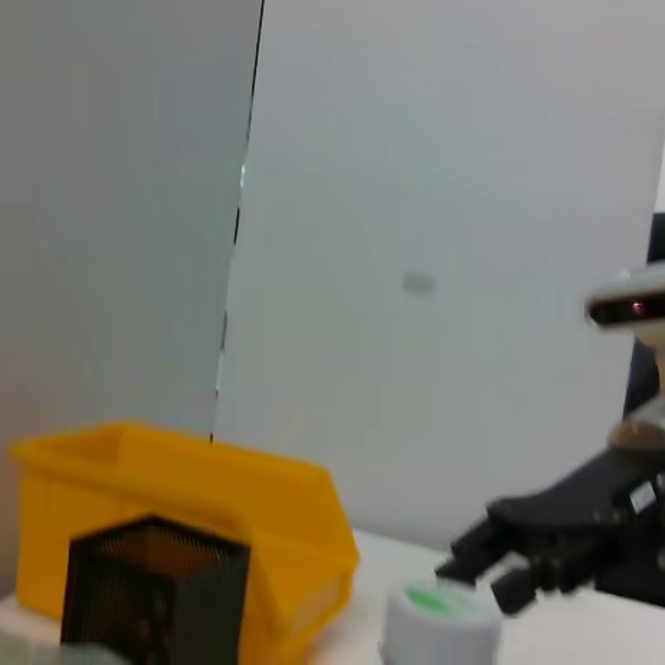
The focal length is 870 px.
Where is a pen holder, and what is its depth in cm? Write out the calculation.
Position in the image: (151, 593)
Endpoints: (67, 581), (244, 602)
Size in pixels = √((244 − 67)² + (602 − 581)²) = 178 px
Real size ≈ 9.6 cm
Distance from the camera = focal length × real size ÷ size in pixels = 870 × 9.6 ÷ 178 = 46.9 cm
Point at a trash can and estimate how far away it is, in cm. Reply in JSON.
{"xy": [187, 507], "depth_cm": 54.0}
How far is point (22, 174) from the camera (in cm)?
64.4
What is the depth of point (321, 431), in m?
0.93
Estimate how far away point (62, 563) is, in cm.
59.9
